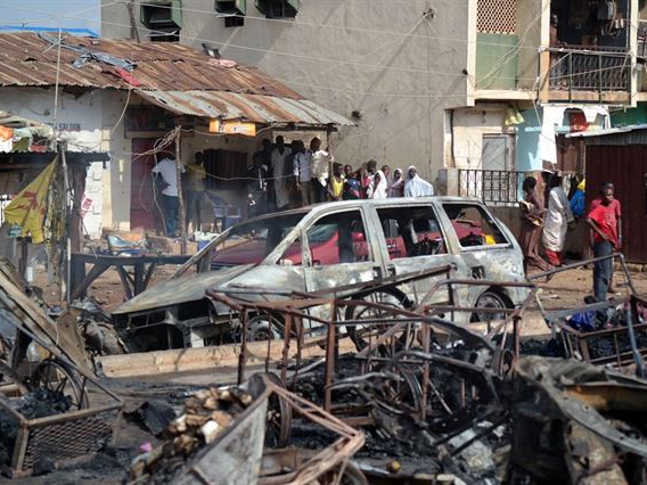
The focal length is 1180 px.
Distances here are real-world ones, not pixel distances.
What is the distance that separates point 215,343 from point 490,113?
17.7 metres

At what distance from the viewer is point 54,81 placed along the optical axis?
22115mm

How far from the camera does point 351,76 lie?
28.7m

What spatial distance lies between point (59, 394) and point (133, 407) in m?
1.12

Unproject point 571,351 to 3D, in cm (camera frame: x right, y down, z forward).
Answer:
(200, 88, 949)

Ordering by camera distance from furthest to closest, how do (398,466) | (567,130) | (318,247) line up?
(567,130), (318,247), (398,466)

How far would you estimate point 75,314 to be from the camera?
1100cm

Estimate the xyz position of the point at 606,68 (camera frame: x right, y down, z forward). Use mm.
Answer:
(7481, -4591, 31108)

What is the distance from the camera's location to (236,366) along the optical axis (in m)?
12.2

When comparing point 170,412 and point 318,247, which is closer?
point 170,412

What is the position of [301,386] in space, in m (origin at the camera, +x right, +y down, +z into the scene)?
(-0.16, 1.03, 8.37)

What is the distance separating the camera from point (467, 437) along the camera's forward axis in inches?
291

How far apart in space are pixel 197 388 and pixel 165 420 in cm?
165

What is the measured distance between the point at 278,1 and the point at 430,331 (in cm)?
2222

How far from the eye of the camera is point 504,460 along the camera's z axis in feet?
20.4

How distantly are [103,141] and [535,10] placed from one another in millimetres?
11126

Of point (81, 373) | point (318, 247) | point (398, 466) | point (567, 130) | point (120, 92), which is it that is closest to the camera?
point (398, 466)

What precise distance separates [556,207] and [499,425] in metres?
15.0

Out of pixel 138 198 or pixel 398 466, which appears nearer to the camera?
pixel 398 466

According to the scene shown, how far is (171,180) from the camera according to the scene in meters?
24.9

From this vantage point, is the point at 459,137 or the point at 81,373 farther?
the point at 459,137

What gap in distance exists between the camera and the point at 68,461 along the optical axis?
8129mm

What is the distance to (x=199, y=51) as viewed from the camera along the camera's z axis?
96.7 ft
